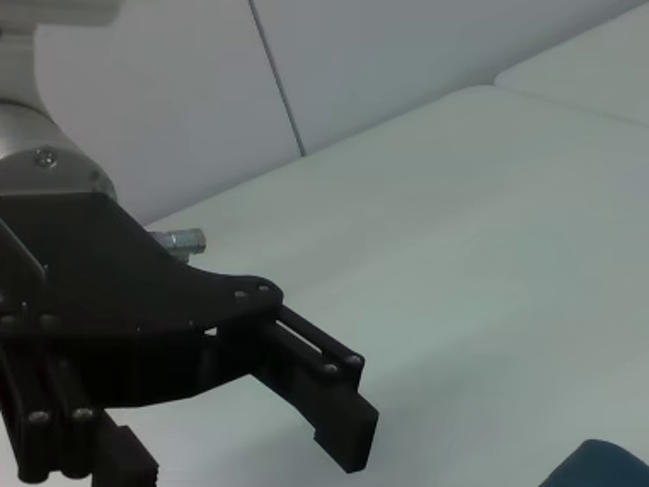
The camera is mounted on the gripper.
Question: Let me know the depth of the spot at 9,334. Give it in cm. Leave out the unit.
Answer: 29.6

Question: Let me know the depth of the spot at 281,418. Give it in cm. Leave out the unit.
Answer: 53.5

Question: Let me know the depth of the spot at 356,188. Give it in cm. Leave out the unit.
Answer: 80.5

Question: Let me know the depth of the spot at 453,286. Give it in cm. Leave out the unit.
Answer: 60.3

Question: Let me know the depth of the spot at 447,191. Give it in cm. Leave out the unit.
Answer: 73.8

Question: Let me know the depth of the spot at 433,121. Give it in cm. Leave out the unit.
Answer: 88.4

